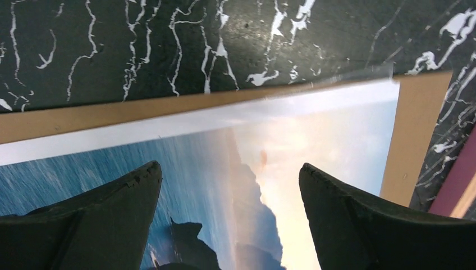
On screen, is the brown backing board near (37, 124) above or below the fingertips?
above
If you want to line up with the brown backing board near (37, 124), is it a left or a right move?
left
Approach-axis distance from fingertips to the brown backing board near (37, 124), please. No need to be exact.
0.04 m
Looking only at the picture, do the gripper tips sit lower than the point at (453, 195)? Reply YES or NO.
NO
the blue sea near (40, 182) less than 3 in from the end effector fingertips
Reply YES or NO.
NO
